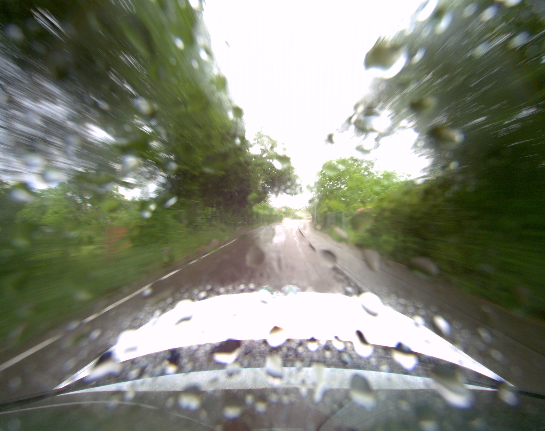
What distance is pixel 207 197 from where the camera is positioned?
10.3 meters

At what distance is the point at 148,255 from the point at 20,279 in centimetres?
249

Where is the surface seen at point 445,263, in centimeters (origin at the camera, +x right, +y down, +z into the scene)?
(410, 117, 493)

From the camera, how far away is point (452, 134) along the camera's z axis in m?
3.03

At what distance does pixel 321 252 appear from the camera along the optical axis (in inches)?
290

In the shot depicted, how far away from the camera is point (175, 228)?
24.9 feet

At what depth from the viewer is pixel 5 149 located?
3517mm

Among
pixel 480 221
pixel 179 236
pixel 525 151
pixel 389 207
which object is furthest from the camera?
pixel 179 236

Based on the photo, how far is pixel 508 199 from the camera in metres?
2.91

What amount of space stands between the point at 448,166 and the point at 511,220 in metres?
1.37

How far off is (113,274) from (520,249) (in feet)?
21.7

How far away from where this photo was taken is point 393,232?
5.79 m

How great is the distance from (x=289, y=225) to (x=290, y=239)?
13.6 metres

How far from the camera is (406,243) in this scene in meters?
5.06

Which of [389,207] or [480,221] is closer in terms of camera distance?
[480,221]

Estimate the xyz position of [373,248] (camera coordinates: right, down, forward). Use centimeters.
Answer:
(332, 116, 698)

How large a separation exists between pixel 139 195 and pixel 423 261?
903cm

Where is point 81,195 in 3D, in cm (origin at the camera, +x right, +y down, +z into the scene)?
(-436, -42, 455)

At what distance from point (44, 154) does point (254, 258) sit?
217 inches

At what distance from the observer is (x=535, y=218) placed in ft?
8.28

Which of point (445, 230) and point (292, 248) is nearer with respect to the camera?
point (445, 230)

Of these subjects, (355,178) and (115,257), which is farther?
(355,178)

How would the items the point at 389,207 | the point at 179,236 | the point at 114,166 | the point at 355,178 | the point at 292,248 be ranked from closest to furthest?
the point at 114,166 → the point at 389,207 → the point at 179,236 → the point at 292,248 → the point at 355,178
